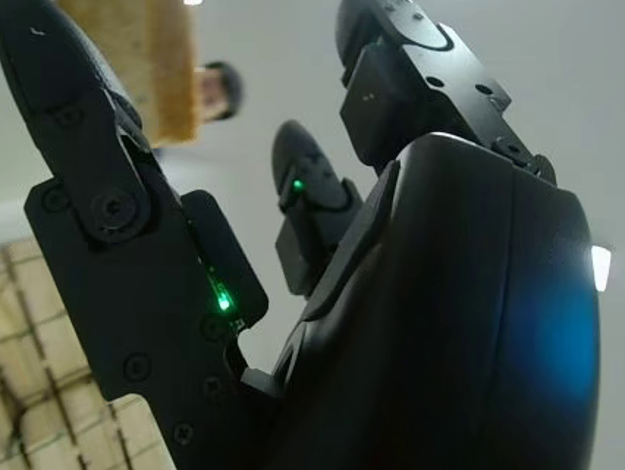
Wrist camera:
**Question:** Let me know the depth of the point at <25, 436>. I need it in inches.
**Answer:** It's roughly 111 inches from the lens.

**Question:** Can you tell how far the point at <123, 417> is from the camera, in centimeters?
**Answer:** 316 centimeters or so.

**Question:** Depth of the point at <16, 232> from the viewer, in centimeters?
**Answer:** The depth is 318 centimeters.

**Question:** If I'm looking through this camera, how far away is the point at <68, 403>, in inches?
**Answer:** The point at <68, 403> sits about 123 inches away.

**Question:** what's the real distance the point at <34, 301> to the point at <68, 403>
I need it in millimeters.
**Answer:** approx 783 millimeters

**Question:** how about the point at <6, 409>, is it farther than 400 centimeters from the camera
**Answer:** No.

